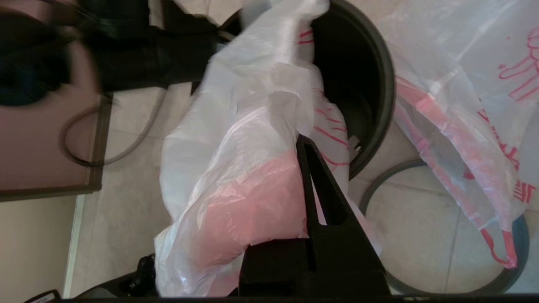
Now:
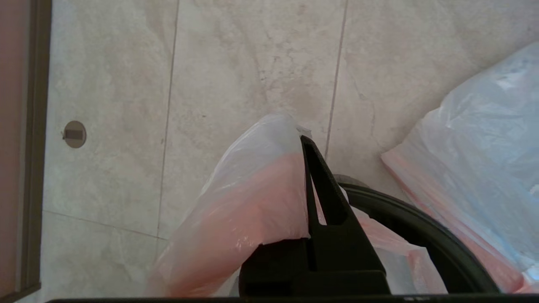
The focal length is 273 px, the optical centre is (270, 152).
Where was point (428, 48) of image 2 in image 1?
out of view
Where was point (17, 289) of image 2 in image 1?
[86, 182]
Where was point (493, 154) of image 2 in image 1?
[430, 36]
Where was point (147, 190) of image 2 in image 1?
[183, 106]
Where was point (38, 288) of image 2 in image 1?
[100, 188]
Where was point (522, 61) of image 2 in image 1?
out of view
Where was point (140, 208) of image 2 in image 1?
[176, 121]
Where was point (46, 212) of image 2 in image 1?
[111, 130]
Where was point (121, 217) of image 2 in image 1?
[162, 129]
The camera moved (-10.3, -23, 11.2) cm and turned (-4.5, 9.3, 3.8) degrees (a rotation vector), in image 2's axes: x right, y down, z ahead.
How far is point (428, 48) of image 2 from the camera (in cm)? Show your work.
Match in image 1: out of view, so can't triangulate
Depth by eye ≈ 39.1 cm
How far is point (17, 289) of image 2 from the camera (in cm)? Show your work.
Match in image 1: (86, 182)
Lens distortion: small
With the camera's turn undone = (86, 182) rotated by (4.5, -9.3, -3.8) degrees = (17, 178)
Parallax in y = 178 - 289 = -111 px
Pixels from centre = 178 - 152 = 26 px
Depth = (focal length × move down - pixels from centre × move ahead) / parallax = (273 × (-23) - 26 × 11.2) / (-111) = (-6279 - 291.2) / (-111) = -6570.2 / (-111) = 59.2 cm
